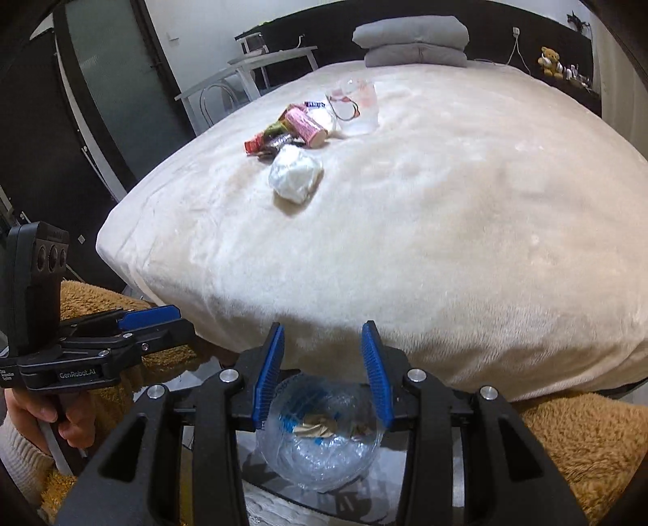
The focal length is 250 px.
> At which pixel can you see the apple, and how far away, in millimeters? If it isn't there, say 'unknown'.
unknown
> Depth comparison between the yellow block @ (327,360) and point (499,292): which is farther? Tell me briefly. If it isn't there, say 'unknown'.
unknown
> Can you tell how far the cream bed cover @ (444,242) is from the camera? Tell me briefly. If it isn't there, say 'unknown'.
Depth: 174 mm.
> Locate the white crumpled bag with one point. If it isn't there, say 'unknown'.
(295,176)
